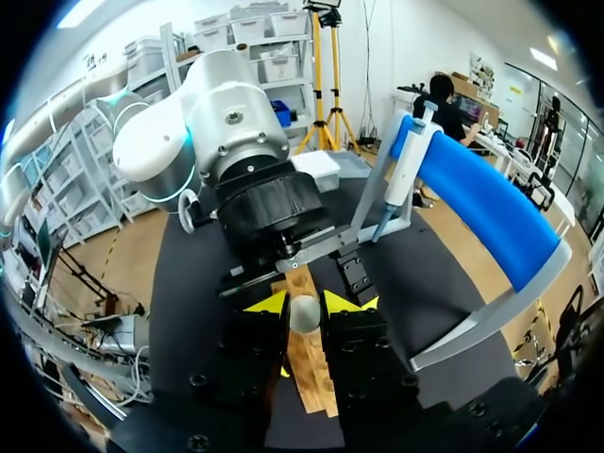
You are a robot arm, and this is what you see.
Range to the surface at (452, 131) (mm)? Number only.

1012

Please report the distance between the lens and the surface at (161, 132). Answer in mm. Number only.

159

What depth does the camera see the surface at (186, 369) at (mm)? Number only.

234

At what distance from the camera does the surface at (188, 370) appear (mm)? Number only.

234

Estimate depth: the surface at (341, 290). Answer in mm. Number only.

345

